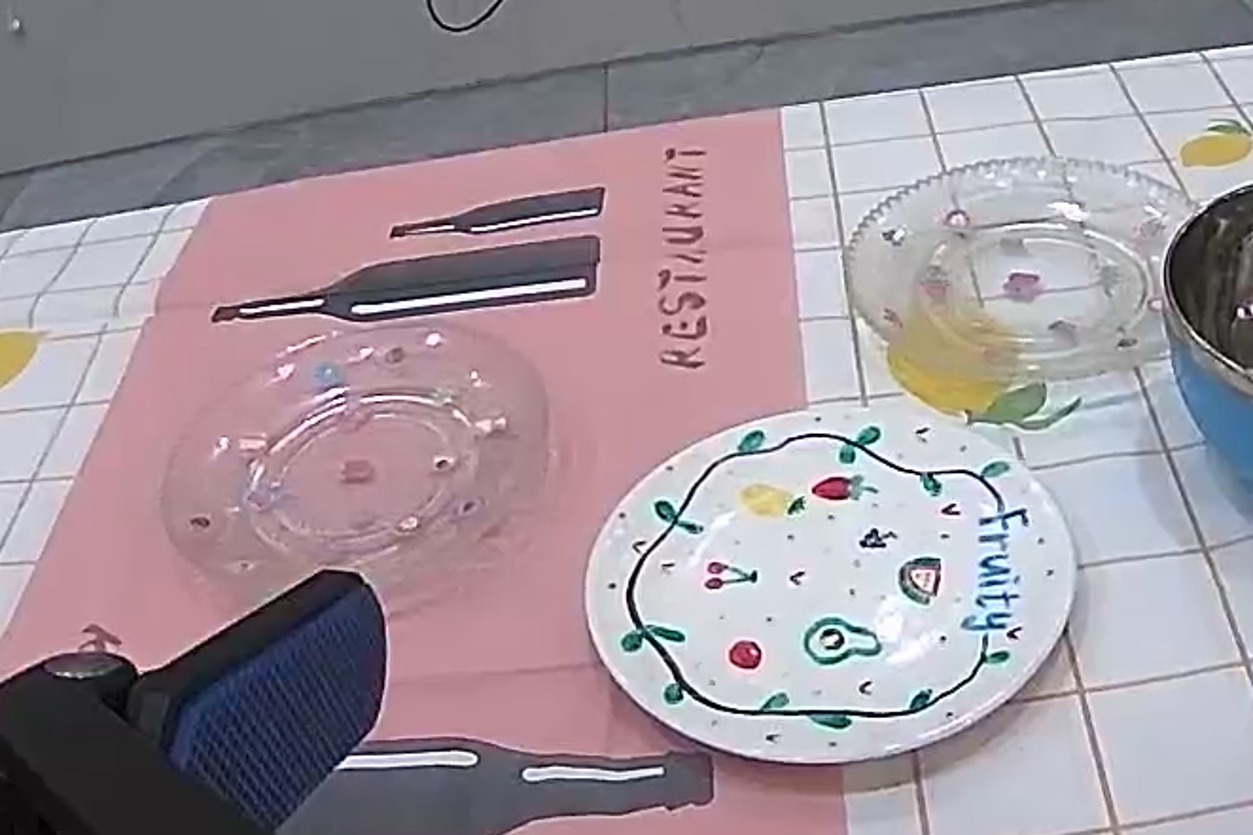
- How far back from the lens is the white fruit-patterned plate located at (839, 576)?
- Approximately 431 millimetres.
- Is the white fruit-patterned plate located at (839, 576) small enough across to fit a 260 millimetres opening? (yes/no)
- Yes.
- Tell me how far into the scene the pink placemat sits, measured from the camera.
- The camera is 549 millimetres from the pink placemat.
